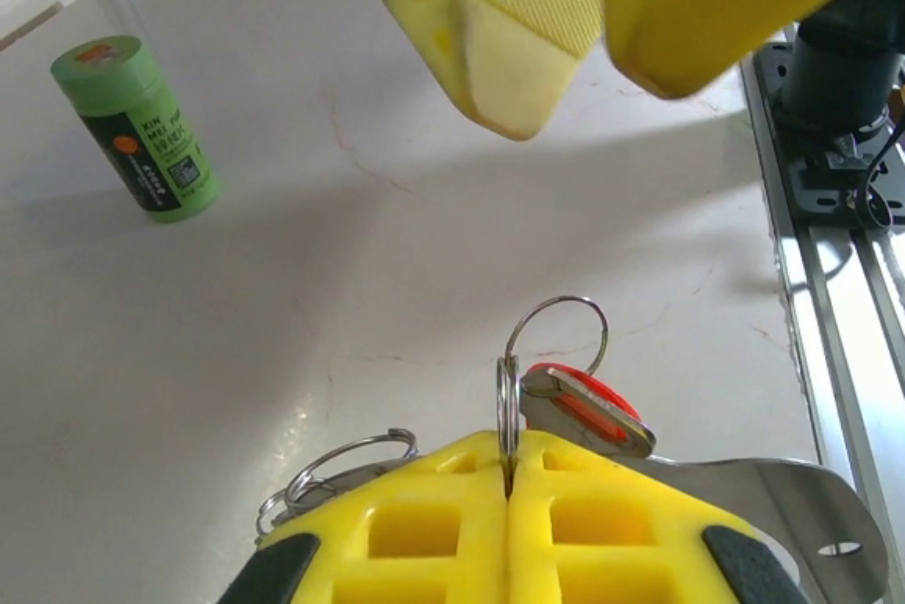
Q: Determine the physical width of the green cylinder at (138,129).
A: approximately 52 millimetres
